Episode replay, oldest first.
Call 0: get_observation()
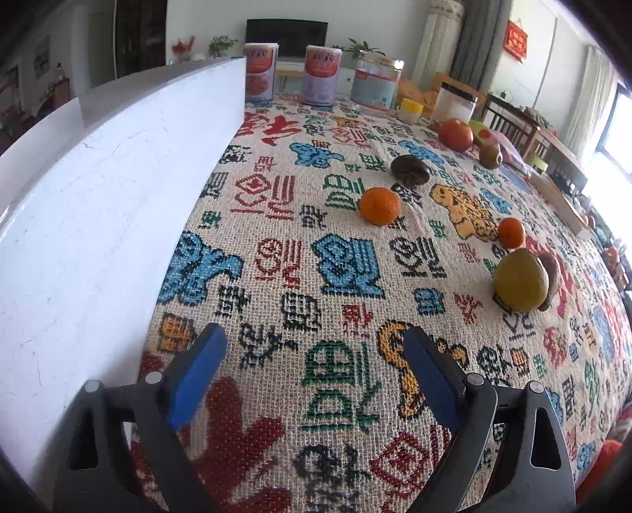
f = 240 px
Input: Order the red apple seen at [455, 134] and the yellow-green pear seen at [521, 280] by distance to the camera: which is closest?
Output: The yellow-green pear
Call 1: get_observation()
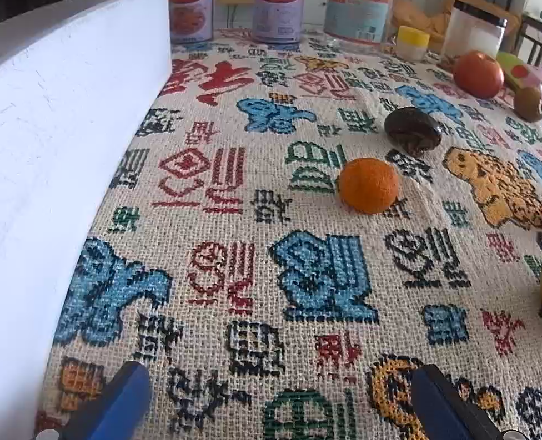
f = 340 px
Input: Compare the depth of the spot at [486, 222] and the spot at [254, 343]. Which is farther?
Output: The spot at [486, 222]
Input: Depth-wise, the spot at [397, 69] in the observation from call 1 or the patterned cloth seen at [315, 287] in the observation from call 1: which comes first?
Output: The patterned cloth seen at [315, 287] in the observation from call 1
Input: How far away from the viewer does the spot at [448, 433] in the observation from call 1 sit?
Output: 7.1 centimetres
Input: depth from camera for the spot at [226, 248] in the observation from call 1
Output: 15.8 centimetres
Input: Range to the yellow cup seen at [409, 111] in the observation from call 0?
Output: 39.8 centimetres
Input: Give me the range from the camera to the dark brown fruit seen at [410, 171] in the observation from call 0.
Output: 21.9 centimetres
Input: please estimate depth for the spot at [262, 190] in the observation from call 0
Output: 19.8 centimetres
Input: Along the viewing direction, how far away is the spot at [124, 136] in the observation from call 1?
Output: 21.1 centimetres
